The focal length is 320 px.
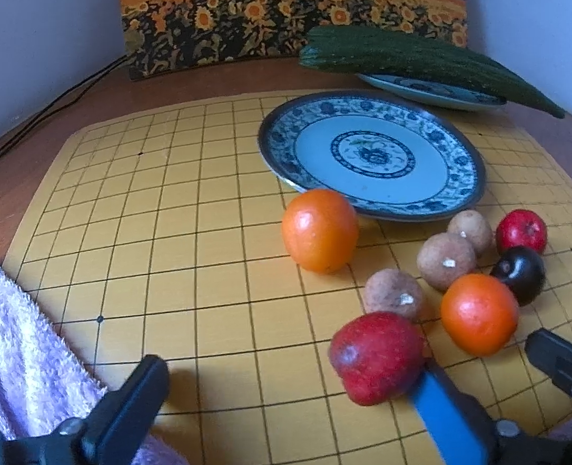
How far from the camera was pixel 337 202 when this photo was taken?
0.434 feet

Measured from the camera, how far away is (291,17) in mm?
350

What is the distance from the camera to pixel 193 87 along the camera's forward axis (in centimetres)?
31.3

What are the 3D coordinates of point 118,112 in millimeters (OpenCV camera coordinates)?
(-170, -128, 286)

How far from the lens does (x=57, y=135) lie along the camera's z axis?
0.274 m

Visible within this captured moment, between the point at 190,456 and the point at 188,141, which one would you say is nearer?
the point at 190,456

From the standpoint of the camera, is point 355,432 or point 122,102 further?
point 122,102

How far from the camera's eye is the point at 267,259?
151 millimetres

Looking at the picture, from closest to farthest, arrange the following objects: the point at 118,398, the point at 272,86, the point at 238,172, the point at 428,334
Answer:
the point at 118,398 → the point at 428,334 → the point at 238,172 → the point at 272,86

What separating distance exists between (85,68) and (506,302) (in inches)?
20.72

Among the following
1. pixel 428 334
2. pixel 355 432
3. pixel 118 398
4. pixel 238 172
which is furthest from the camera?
pixel 238 172

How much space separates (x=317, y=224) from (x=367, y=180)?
73mm

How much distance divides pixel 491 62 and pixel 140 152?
38.6cm

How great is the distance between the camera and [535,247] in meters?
0.129

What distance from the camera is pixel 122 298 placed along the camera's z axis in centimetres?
13.7

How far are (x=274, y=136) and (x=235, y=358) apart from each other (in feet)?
0.474

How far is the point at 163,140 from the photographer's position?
9.06 inches

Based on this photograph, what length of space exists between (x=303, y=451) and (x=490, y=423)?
65mm

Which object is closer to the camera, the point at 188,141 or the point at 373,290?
the point at 373,290

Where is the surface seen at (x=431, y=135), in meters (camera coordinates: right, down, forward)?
(0.110, -0.077, 0.223)

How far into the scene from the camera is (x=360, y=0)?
0.349m

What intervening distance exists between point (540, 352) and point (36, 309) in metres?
0.237

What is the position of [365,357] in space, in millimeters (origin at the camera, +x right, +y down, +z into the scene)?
(24, 38, 91)
